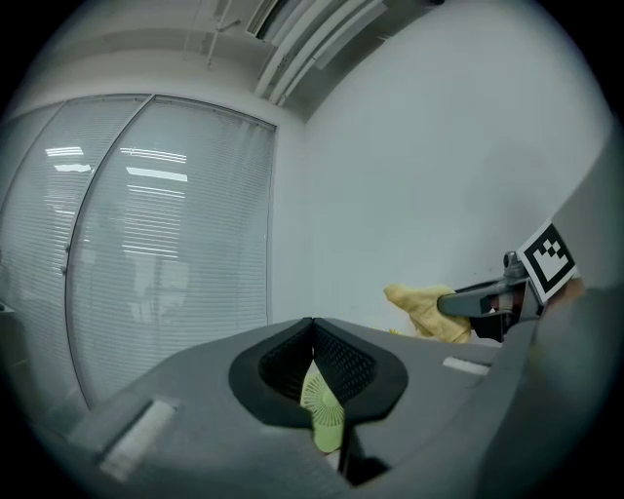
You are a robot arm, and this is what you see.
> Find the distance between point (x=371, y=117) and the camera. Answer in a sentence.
The photo places point (x=371, y=117) at a depth of 61.8 cm.
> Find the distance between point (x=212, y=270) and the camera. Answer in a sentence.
The camera is separated from point (x=212, y=270) by 60.4 cm.
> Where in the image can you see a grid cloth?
This image doesn't seem to have a grid cloth in it.
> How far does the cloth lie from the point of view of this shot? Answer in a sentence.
Seen from the camera, the cloth lies at a depth of 17.3 cm.
